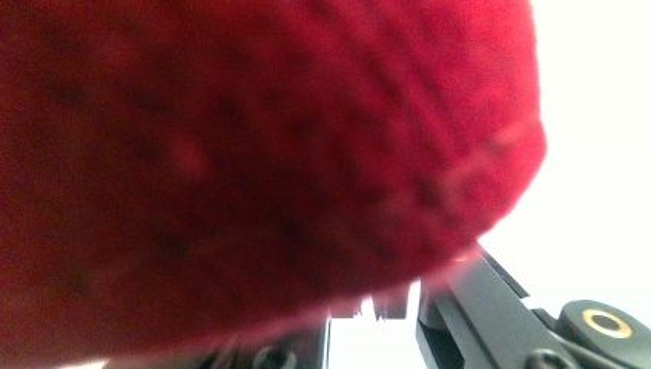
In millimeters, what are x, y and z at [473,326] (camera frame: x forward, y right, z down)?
(54, 24, 23)

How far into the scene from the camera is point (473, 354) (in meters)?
0.052

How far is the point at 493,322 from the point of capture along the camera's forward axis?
0.177 feet

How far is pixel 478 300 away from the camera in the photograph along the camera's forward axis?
0.059 m

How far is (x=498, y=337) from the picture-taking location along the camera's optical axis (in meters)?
0.051

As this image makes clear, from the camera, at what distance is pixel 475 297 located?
0.197 feet

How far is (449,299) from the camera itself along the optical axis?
0.205ft

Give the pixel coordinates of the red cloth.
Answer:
(254, 169)

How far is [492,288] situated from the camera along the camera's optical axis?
61mm

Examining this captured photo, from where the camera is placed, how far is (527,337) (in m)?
0.051
